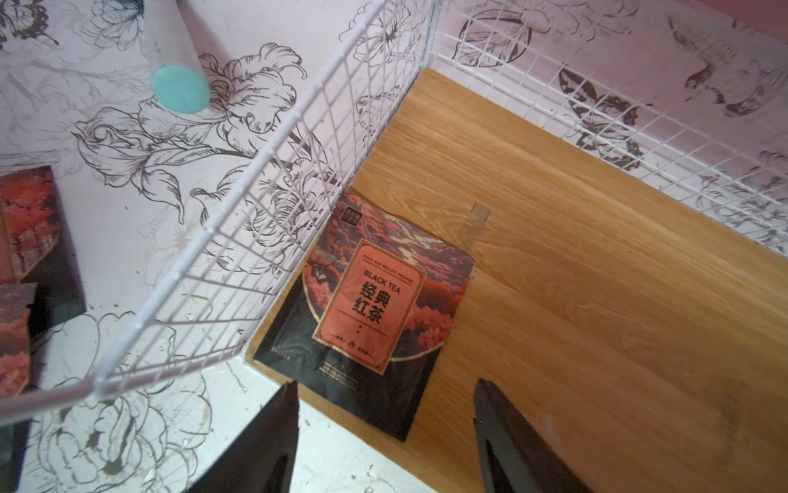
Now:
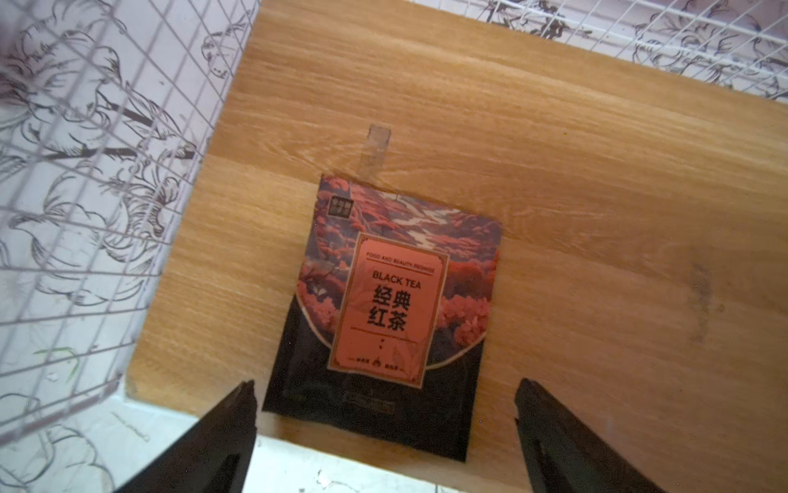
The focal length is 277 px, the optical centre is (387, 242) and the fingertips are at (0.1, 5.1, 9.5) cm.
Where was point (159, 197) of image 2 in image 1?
[301, 205]
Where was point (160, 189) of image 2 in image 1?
[302, 199]
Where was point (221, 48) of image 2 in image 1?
[370, 107]
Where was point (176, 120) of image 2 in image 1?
[326, 152]
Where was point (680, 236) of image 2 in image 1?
[716, 364]
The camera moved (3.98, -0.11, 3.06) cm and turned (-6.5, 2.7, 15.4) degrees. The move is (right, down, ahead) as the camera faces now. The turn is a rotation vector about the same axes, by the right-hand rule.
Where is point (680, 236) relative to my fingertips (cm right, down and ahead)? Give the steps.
Match in image 1: (716, 364)
Lens distortion: small
Without the rotation = (716, 364) rotated by (6.5, -2.7, -15.4) degrees = (694, 242)
Shift in x = 694 − 680 = 14 px
Pixels from centre = 694 − 387 = 307 px
Depth = (focal length × move right − pixels from centre × move ahead) ÷ shift = (277 × 3.98 − 307 × 3.06) ÷ 14 = (1102.46 − 939.42) ÷ 14 = 163.04 ÷ 14 = 11.6 cm
Right of the camera = (x − centre x) × depth ÷ focal length = (680 − 387) × 11.6 ÷ 277 = 12.3 cm
Down from the camera = (y − centre y) × depth ÷ focal length = (236 − 242) × 11.6 ÷ 277 = -0.3 cm
From the fingertips = (right, down, depth) − fingertips = (12.3, -0.3, 11.6) − (0.1, 5.1, 9.5) = (12.2, -5.4, 2.1) cm
Would the fingertips close on that exact spot? no
